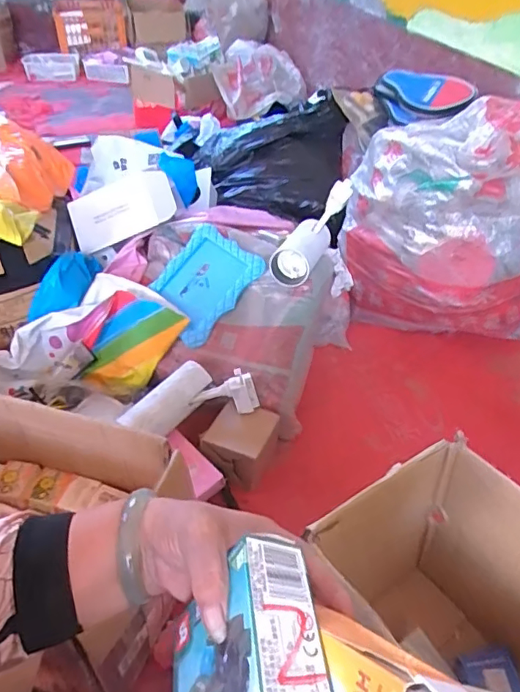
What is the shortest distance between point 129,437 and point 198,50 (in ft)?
6.610

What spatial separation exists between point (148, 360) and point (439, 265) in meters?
0.626

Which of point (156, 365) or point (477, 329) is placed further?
point (477, 329)

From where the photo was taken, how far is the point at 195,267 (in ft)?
3.568

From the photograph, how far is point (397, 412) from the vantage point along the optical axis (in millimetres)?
1185

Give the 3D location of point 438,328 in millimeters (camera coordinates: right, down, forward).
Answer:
(415, -40, 1239)

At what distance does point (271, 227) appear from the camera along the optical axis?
1.248m

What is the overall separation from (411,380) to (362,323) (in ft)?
0.671

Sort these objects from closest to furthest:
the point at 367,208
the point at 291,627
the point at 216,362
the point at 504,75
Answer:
the point at 291,627
the point at 216,362
the point at 367,208
the point at 504,75

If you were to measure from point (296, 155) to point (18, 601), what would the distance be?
1.317 metres

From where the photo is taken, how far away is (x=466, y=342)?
1225mm

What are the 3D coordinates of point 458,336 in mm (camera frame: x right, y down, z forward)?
(463, -21, 1242)

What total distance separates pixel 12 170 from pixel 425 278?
35.28 inches

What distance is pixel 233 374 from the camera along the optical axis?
0.998 metres

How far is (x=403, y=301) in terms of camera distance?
3.930 ft

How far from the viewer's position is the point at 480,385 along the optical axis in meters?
1.167

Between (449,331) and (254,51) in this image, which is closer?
(449,331)

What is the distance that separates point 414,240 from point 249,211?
0.452 m

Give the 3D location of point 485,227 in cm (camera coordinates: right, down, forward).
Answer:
(44.6, -23.4, 105.4)

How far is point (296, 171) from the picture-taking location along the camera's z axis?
143.0 cm

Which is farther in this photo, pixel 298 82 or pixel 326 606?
pixel 298 82

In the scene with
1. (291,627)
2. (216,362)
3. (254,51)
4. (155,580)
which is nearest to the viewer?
(291,627)

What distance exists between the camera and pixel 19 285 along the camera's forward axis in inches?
39.86
